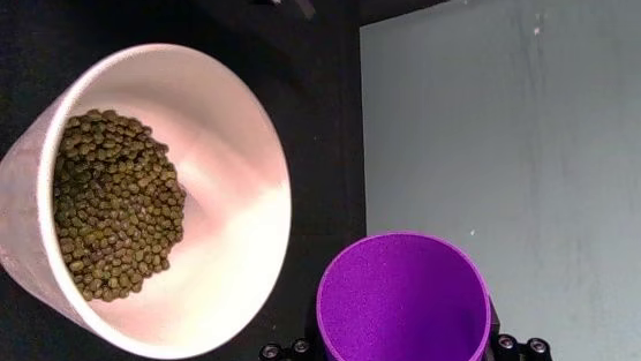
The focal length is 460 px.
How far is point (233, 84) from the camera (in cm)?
23.4
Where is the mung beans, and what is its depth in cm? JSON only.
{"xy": [117, 203], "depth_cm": 23.2}
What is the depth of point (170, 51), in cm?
20.0
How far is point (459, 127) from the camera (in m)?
0.784
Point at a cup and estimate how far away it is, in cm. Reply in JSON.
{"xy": [404, 320], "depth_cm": 16.7}
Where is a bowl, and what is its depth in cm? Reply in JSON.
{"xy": [236, 213], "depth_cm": 26.5}
